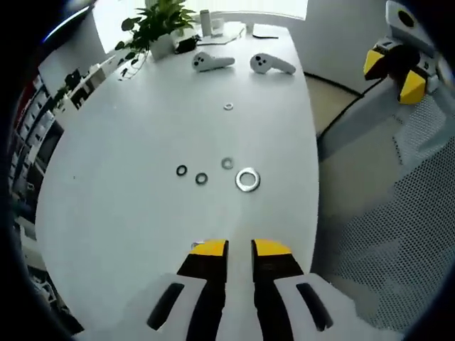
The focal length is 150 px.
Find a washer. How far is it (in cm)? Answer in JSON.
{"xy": [247, 170], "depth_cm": 22.7}
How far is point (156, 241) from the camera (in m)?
0.183
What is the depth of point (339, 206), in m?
0.197
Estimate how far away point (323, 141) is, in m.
0.244
